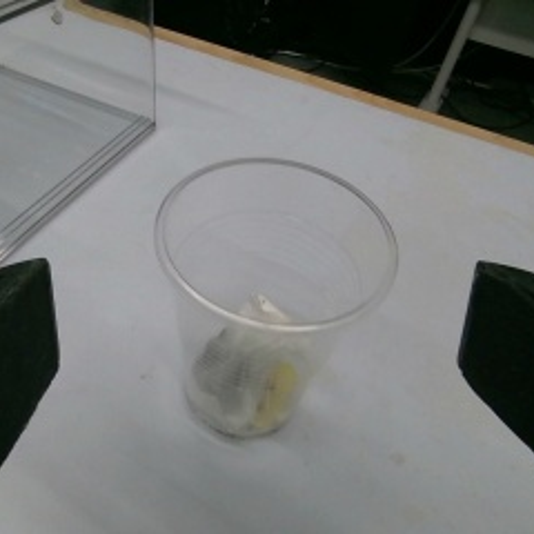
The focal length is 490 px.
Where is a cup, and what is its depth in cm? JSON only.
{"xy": [279, 250], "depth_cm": 18.2}
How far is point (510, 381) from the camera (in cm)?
7.6
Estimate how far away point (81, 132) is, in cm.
26.9
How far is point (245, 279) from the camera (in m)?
0.193
